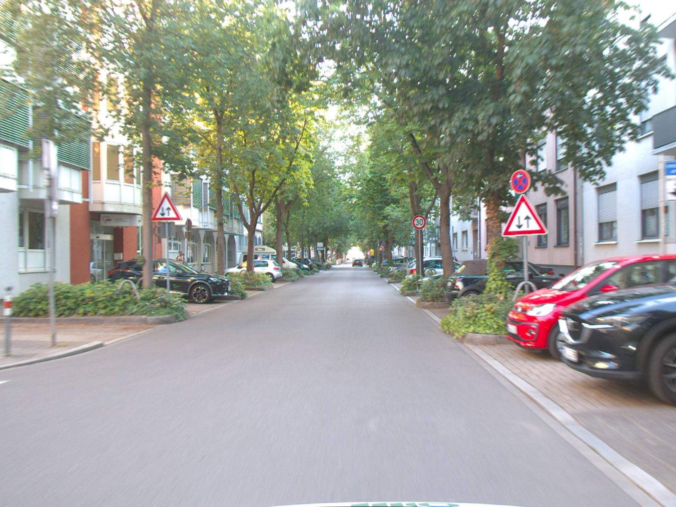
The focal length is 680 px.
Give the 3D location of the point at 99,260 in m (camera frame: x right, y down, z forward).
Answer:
(-11.69, 0.32, 33.99)

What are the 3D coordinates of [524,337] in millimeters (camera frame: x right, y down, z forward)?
(2800, 1206, 10130)

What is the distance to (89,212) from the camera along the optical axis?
29.7m

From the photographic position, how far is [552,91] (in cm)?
1141

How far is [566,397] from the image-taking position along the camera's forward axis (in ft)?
24.2

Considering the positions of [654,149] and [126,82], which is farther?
[654,149]

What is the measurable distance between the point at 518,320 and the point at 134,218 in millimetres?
24485

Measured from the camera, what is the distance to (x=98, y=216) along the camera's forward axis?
101ft

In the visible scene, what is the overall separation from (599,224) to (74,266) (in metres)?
20.4

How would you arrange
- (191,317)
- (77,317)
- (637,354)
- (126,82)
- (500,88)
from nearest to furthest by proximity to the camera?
(637,354), (500,88), (126,82), (77,317), (191,317)

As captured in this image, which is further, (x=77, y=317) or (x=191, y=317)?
(x=191, y=317)

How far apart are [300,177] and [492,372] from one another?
29.7 metres

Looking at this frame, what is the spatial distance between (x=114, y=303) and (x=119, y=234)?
57.3 ft

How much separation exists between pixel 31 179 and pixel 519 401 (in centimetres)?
1998

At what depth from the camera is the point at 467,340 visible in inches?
489

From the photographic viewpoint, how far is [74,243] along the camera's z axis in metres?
28.1

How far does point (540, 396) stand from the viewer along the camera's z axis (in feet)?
24.6

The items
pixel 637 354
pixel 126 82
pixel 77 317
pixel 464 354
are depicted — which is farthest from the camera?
pixel 77 317

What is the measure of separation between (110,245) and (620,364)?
30.6m

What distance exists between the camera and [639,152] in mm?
20355

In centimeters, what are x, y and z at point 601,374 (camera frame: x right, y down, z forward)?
(274, 120, 697)

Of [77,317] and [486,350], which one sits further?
[77,317]

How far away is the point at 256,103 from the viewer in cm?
1611
